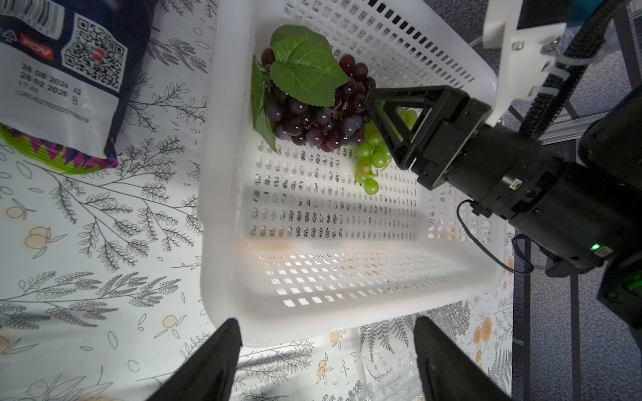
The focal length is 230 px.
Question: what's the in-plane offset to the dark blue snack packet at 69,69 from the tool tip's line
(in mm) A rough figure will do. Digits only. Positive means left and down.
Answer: +156, -92

